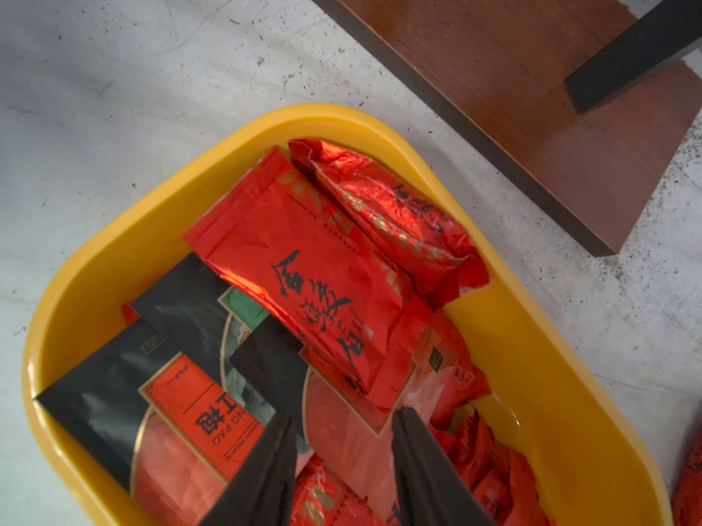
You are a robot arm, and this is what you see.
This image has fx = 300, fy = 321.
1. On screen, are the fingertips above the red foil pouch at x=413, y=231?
No
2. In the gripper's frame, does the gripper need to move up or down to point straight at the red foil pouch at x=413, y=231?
Up
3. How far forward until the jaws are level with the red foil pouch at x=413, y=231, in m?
0.047 meters
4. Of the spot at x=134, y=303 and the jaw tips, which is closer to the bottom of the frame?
The jaw tips
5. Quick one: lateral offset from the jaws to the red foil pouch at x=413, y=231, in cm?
Right 2.7 centimeters
